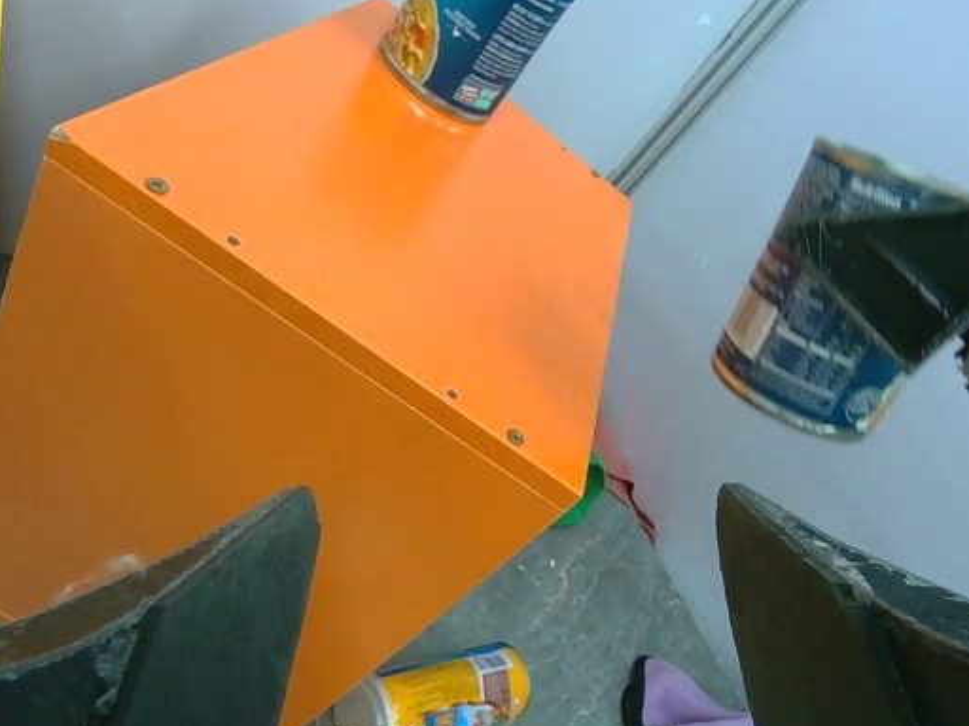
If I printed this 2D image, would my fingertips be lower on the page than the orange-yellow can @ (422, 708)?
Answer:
No.
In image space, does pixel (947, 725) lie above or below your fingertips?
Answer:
Below.
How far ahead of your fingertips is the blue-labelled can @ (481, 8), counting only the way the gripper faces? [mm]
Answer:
363 mm.
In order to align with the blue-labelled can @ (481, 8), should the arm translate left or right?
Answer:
Left.
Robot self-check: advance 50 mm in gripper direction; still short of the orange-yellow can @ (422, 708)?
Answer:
Yes.
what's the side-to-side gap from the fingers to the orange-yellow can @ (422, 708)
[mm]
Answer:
Left 70 mm.
